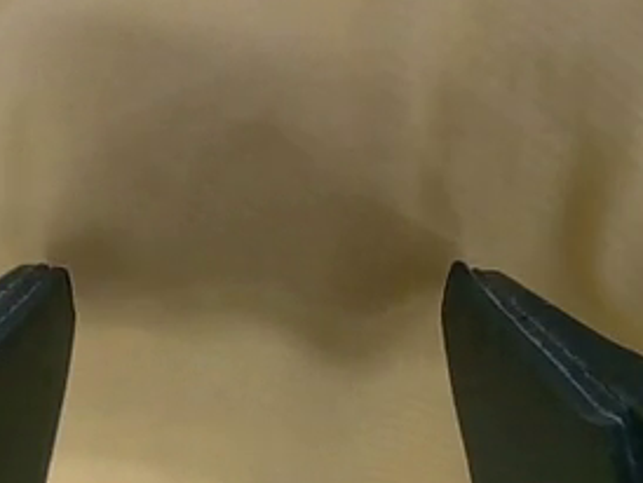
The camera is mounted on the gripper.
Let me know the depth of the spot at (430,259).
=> 16.8 centimeters.
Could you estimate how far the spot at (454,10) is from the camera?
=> 14.8 centimeters.
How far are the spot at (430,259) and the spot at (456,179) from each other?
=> 1.6 centimeters.
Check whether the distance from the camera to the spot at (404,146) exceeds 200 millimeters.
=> No.
